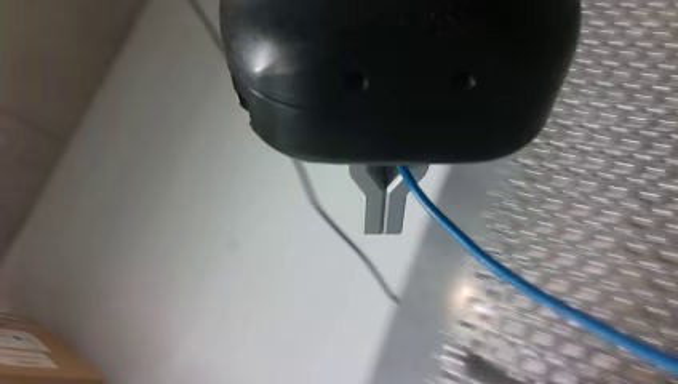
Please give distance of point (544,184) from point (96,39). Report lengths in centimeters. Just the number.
229.2
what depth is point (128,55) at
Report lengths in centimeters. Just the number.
222.3
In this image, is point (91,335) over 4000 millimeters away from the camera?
No
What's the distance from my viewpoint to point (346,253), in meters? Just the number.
1.272
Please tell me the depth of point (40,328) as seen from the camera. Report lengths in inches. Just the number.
65.8
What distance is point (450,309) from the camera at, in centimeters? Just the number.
37.9
